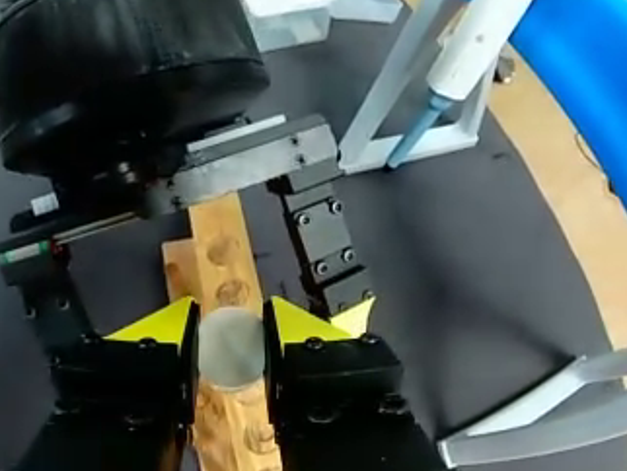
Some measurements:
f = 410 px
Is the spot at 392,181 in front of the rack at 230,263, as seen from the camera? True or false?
False.
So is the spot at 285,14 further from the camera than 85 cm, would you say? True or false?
False.
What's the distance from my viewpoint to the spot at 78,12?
Depth: 5.5 cm.
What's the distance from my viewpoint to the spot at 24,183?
34.8 cm.
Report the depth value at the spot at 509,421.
Roughly 29.2 cm from the viewpoint.
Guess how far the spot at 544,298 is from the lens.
I'd say 35.6 cm.
